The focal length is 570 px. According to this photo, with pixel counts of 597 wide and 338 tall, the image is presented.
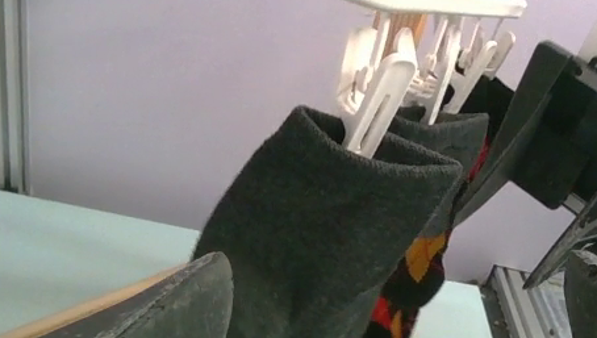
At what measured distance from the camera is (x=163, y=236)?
0.803 m

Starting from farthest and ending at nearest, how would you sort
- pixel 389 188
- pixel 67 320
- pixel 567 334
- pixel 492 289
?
pixel 492 289
pixel 567 334
pixel 67 320
pixel 389 188

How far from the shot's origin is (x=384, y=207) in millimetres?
204

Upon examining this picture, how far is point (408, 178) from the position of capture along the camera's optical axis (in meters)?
0.200

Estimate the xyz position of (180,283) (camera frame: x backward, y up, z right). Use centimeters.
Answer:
(-12.2, -2.4, -2.4)

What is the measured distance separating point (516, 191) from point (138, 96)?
557mm

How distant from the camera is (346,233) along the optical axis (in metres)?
0.209

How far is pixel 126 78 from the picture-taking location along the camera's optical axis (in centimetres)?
81.8

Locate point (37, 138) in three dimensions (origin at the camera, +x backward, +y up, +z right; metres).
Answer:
(-0.868, 0.040, -0.356)

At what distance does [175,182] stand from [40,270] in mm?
229

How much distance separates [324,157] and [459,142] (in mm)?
105

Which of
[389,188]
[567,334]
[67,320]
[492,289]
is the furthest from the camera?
[492,289]

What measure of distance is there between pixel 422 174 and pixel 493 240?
28.08 inches

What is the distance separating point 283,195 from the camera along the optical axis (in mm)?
214

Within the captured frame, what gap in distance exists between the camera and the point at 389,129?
0.229 meters

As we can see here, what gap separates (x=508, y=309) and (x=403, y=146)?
65.4cm

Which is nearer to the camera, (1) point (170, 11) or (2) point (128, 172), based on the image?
(1) point (170, 11)

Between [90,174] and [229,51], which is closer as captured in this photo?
[229,51]

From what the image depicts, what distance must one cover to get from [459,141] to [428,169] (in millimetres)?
77

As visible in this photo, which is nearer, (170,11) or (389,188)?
(389,188)

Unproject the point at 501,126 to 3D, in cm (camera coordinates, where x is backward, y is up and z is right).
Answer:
(-32.4, 2.5, 12.1)

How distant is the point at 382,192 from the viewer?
20.0 cm

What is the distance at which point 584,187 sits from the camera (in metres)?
0.333
